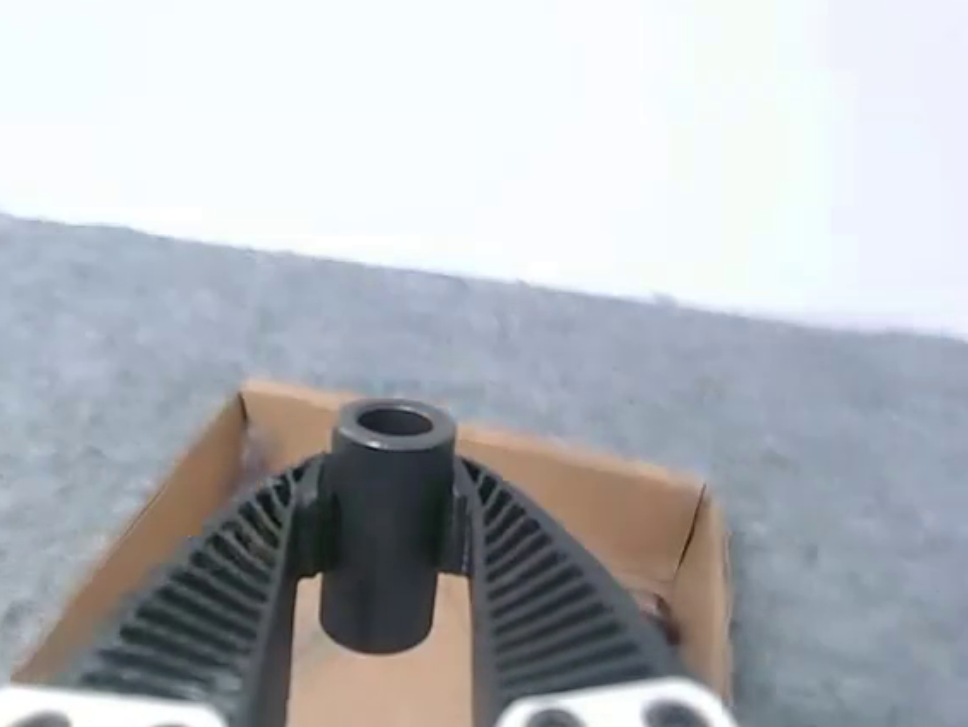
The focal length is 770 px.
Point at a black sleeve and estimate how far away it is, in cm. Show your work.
Location: (383, 575)
Opposite edges: (383, 653), (398, 400)
Size in pixels = sqrt((398 - 383)^2 + (653 - 400)^2) = 253 px
True size ≈ 3.9 cm
Distance from the camera = focal length * true size / size in pixels = 770 * 3.9 / 253 = 11.9 cm
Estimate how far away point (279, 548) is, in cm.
9.8
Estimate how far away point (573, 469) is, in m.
0.234
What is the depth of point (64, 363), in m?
0.334
